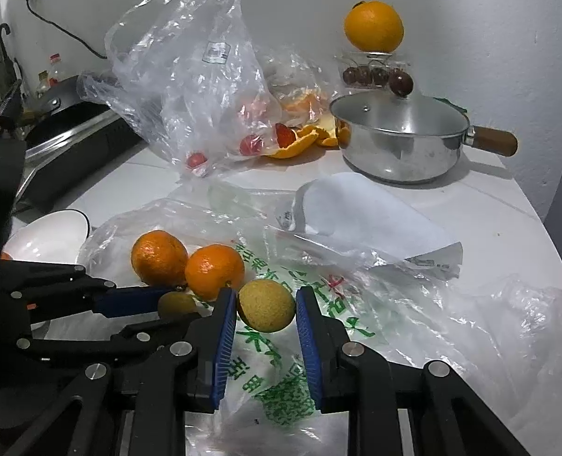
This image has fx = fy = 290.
Distance of pixel (254,385) from the lens in millimetres? Reply in plain English.
=> Approximately 140 millimeters.
Which object has the greater depth, pixel (392,34) or pixel (243,305)? Reply in plain English.
=> Pixel (392,34) is the farther one.
Depth reading at pixel (70,288) in millimetres? Reply in plain English.
=> The camera is 129 millimeters from pixel (70,288).
What distance is pixel (490,205) from the camera at in millimetres? Reply in plain English.
=> I'd say 242 millimeters.
Give me the direct distance from pixel (243,305) to pixel (315,392). Use millimetres. Reply in plain English.
=> Roughly 53 millimeters.
How far away from the viewer does pixel (315,392) sit in millimetres? Reply in plain English.
=> The depth is 72 millimeters.
